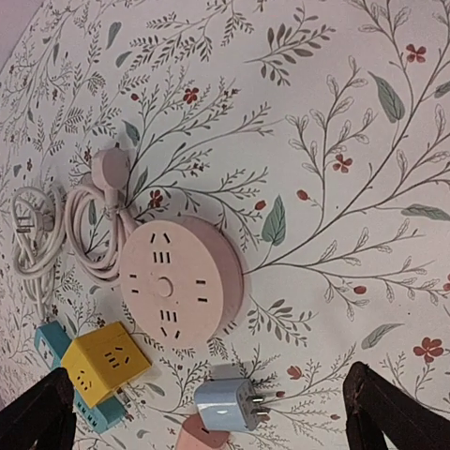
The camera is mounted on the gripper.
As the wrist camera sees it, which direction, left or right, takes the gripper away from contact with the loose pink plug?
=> right
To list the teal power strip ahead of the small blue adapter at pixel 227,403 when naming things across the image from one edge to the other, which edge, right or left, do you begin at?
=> left
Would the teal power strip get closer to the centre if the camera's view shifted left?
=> yes
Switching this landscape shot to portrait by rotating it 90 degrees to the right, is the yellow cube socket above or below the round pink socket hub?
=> above
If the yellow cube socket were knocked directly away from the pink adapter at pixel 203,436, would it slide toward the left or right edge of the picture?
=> left
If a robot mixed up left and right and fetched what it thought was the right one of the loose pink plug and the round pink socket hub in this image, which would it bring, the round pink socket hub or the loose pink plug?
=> the loose pink plug
